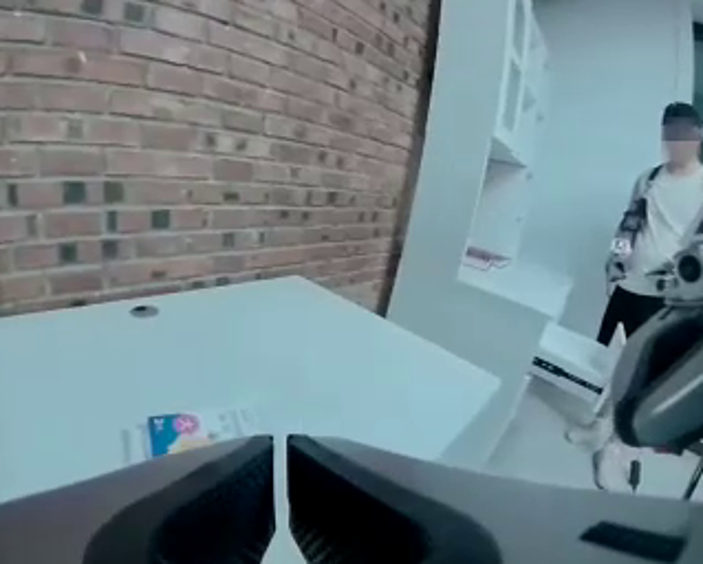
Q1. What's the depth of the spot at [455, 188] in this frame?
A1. 118.7 cm.

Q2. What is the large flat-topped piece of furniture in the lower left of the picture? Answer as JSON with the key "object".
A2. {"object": "table"}

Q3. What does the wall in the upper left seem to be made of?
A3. Reddish bricks

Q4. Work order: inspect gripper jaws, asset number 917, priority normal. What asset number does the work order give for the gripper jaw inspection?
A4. Asset number 917

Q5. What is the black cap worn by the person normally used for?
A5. It is worn on the head to shade the face or cover the hair.

